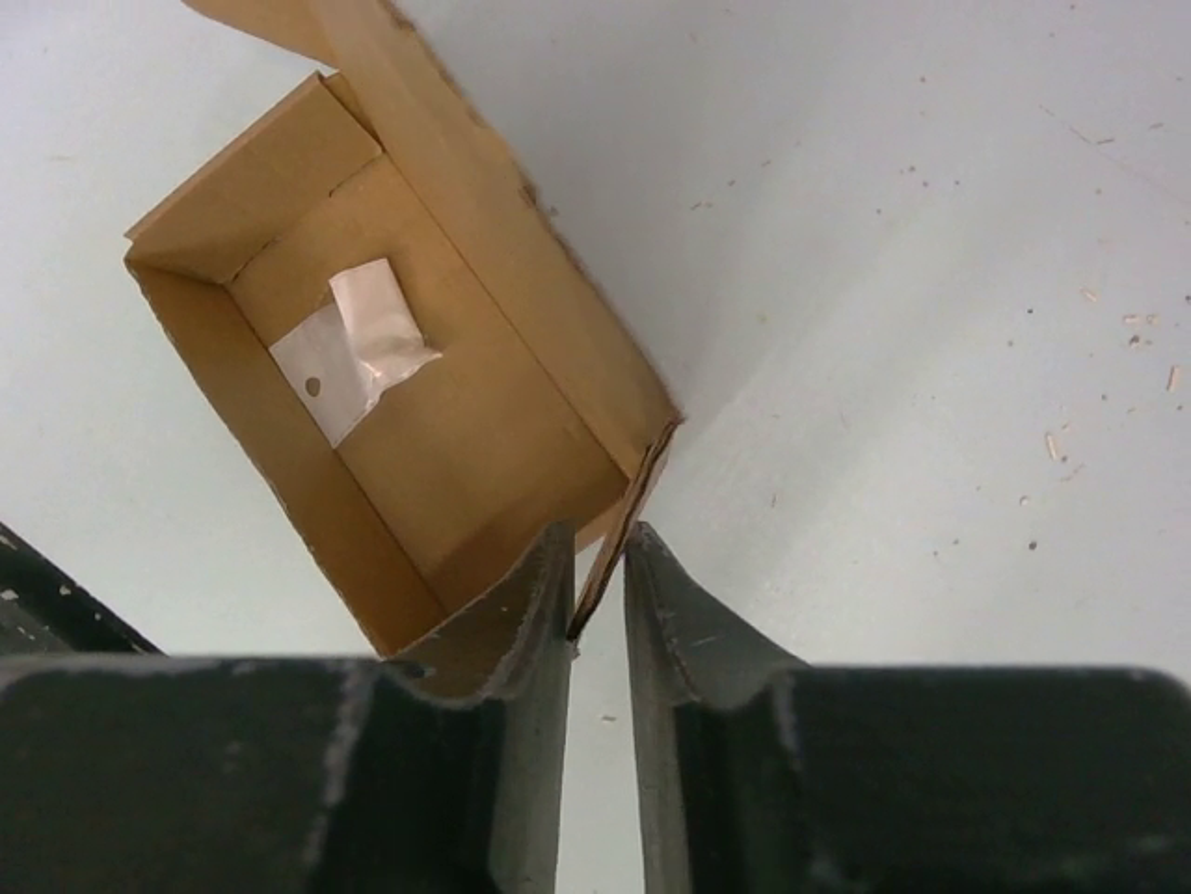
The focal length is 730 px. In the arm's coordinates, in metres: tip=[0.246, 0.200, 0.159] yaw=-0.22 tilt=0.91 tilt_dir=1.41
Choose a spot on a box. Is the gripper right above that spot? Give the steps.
Box: at (449, 429)
Where the gripper would land: (630, 502)
Error right in the picture ≈ -0.072 m
Error up in the picture ≈ 0.030 m
Picture right, in the arm's axes = (cos(yaw), sin(yaw)) = (cos(-0.22), sin(-0.22)) = (0.976, -0.218)
Picture up, in the arm's axes = (-sin(yaw), cos(yaw)) = (0.218, 0.976)
Move = error right × picture right + error up × picture up = -0.072 × (0.976, -0.218) + 0.030 × (0.218, 0.976) = (-0.064, 0.045) m
New position = tip + move = (0.246, 0.200) + (-0.064, 0.045) = (0.182, 0.245) m
Distance to move = √((-0.064)² + 0.045²) = 0.078 m
Lined up (within 0.02 m)? 0.078 ≥ 0.02, so no
